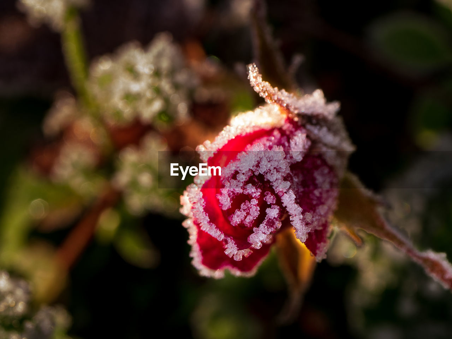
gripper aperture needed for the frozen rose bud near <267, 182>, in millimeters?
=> 19 millimeters
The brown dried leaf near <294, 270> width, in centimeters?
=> 0.5 centimeters
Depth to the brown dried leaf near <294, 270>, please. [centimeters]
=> 9.6 centimeters
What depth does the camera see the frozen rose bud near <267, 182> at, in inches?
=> 3.2 inches
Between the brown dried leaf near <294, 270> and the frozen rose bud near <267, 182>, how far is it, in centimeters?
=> 2.1 centimeters
